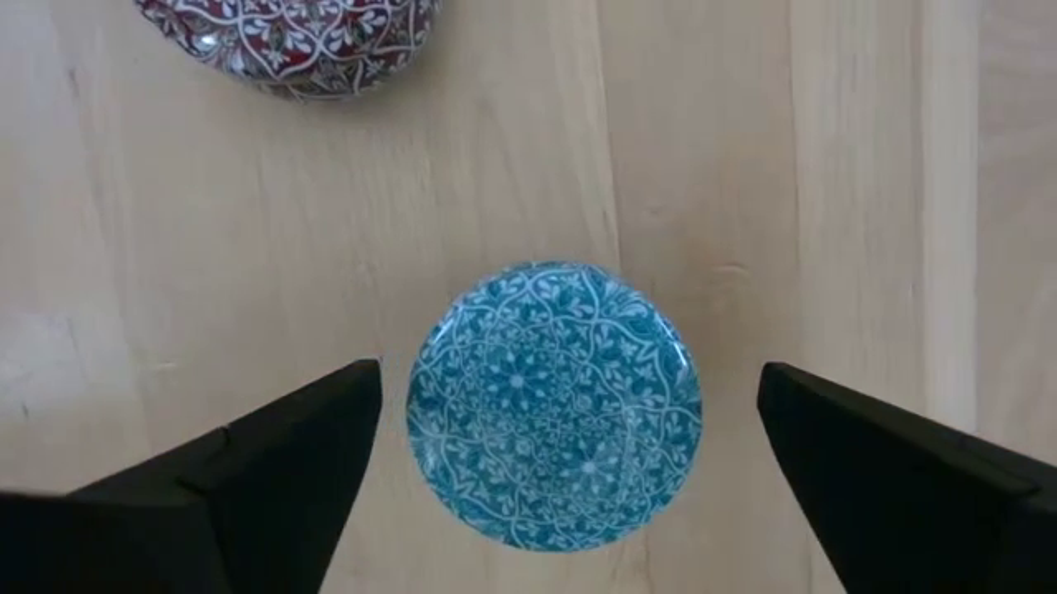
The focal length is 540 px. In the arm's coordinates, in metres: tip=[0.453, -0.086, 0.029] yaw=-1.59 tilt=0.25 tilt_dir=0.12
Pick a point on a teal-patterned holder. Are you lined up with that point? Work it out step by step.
Teal-patterned holder: at (554, 405)
Spot straight below the gripper: (578, 386)
Error right in the image ≈ -0.005 m
Error up in the image ≈ -0.003 m
Image right, in the arm's axes = (cos(yaw), sin(yaw)) = (cos(-1.59), sin(-1.59)) = (-0.019, -1.000)
Image up, in the arm's axes = (-sin(yaw), cos(yaw)) = (1.000, -0.019)
Move = error right × image right + error up × image up = -0.005 × (-0.019, -1.000) + (-0.003) × (1.000, -0.019) = (-0.003, 0.005) m
Goal = tip + move = (0.453, -0.086) + (-0.003, 0.005) = (0.450, -0.081) m
Distance to move = √((-0.003)² + 0.005²) = 0.006 m
Lined up (within 0.02 m)? 0.006 < 0.02, so yes
